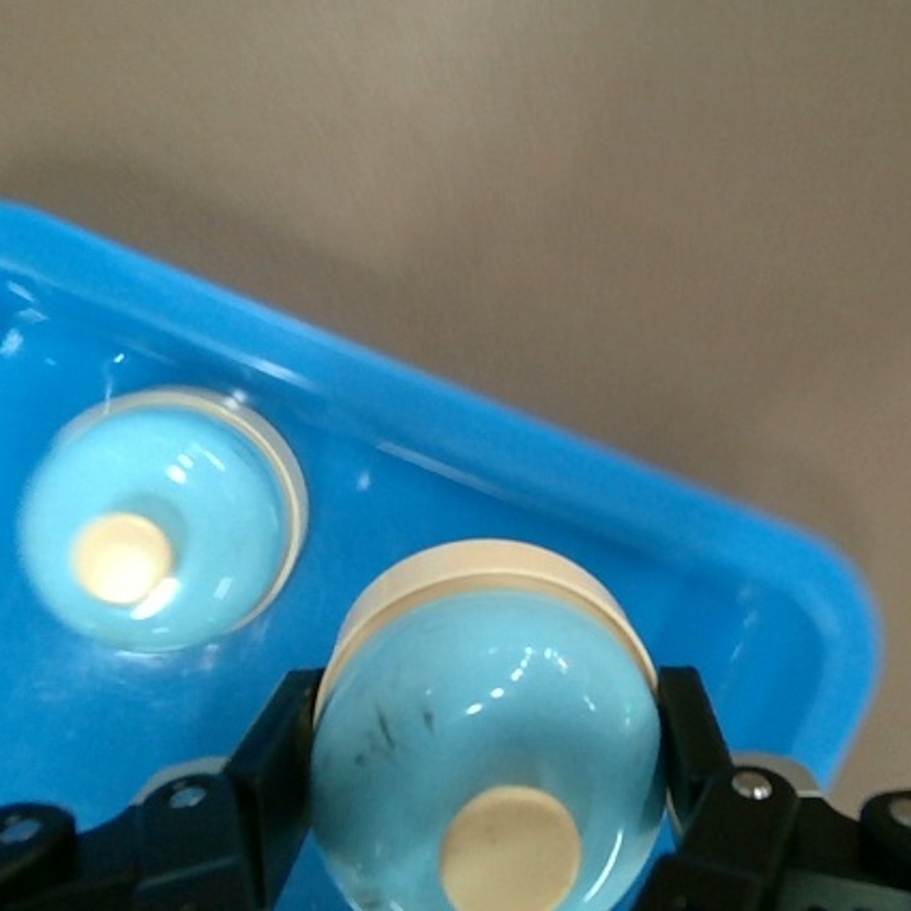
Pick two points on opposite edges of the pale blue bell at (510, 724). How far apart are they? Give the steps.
Real span: about 5.5 cm
Opposite edges: (314, 724), (659, 724)
Apparent span = 659 - 314 = 345 px
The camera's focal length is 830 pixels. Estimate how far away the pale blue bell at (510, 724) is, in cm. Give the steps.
Depth = focal length * real span / apparent span = 830 * 5.5 / 345 = 13.2 cm
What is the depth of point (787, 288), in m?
0.232
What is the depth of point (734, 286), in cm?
22.9
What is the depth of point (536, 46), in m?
0.213
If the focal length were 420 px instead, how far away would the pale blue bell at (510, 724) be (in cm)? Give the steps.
Depth = focal length * real span / apparent span = 420 * 5.5 / 345 = 6.7 cm
